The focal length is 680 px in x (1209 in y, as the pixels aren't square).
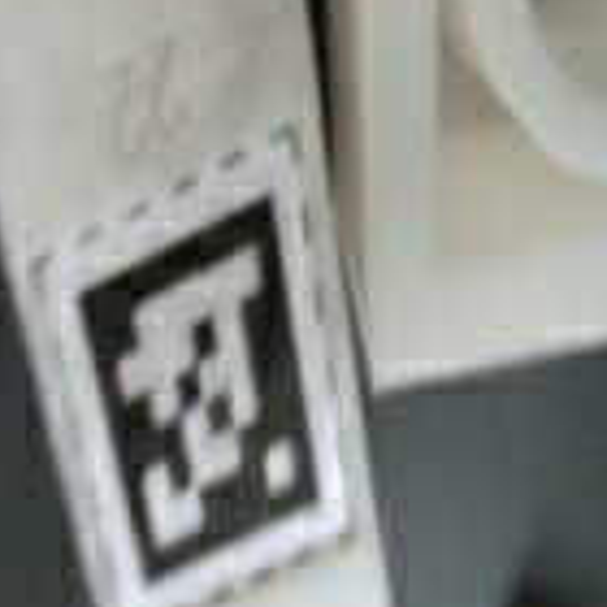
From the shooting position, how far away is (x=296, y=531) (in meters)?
0.07

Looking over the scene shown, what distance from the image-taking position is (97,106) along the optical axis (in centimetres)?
6.3

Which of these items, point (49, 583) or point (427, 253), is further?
point (49, 583)

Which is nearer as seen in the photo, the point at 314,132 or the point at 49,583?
the point at 314,132

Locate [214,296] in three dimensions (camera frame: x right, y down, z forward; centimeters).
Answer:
(-0.9, 0.0, 6.7)

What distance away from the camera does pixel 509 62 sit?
0.06 m

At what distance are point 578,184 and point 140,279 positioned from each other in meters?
0.04

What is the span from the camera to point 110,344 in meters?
0.07

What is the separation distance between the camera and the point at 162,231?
6.5 cm

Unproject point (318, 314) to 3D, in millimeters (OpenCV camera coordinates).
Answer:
(2, 1, 68)

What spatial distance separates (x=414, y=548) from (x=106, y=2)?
0.07 metres

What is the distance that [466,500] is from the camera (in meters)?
0.11

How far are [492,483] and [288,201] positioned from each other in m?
0.06

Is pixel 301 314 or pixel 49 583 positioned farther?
pixel 49 583

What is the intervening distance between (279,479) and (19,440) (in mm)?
48

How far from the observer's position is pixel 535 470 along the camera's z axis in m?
0.11

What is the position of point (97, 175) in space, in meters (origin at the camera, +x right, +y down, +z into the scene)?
(-0.019, -0.007, 0.064)

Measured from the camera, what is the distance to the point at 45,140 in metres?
0.06

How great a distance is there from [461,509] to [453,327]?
0.148ft

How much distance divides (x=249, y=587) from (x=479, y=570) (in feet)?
0.16

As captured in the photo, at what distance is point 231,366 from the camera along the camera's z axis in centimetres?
6.9
